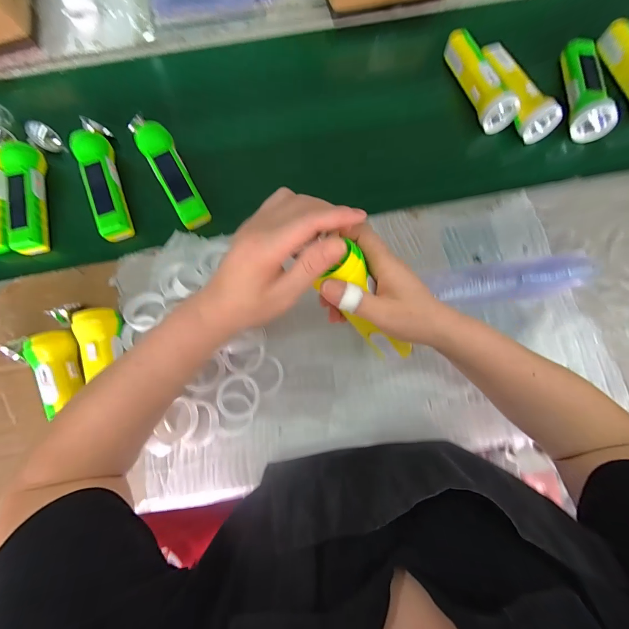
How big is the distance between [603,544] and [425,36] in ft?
2.217

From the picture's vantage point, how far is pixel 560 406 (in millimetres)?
272

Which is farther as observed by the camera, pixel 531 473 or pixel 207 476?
pixel 531 473

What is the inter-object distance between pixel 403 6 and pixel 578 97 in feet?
0.984

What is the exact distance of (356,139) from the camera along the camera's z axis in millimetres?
563

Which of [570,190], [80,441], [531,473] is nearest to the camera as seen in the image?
[80,441]

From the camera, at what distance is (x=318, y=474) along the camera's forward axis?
265 mm

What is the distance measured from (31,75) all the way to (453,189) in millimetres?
728

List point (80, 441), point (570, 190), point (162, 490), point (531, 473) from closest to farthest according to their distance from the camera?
point (80, 441)
point (162, 490)
point (570, 190)
point (531, 473)

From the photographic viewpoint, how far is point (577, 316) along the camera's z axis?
409 mm

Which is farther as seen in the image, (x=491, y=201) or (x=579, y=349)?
(x=491, y=201)

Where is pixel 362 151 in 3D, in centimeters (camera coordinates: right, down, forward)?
(9.0, -30.8, 56.7)

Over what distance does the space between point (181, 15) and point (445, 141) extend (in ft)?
1.557

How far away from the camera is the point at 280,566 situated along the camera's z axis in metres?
0.189

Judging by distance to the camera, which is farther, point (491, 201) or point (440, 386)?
point (491, 201)

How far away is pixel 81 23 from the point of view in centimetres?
49.0

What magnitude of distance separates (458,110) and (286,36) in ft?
1.027

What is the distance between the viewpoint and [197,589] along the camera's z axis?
0.584 feet

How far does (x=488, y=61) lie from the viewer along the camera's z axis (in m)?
0.440

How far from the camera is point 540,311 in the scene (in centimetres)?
40.8

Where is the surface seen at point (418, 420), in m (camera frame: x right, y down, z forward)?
(0.131, 0.133, 0.378)

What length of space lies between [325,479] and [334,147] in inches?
22.15

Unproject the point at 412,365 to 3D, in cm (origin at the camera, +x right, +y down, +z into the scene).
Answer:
(13.0, 6.7, 39.7)
